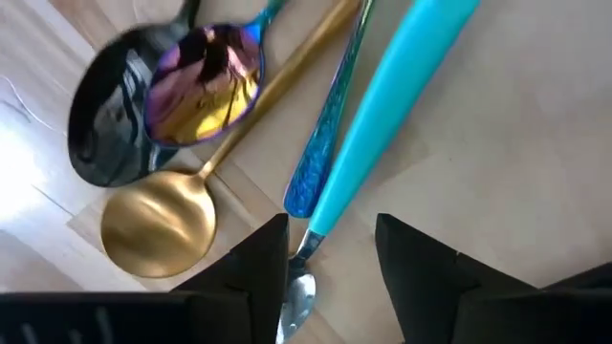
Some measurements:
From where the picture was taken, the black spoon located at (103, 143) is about 13.0 cm away.
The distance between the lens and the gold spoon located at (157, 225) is 15.8 cm.
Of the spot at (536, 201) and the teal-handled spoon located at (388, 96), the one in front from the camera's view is the teal-handled spoon located at (388, 96).
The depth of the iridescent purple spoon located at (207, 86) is 12.3 cm.
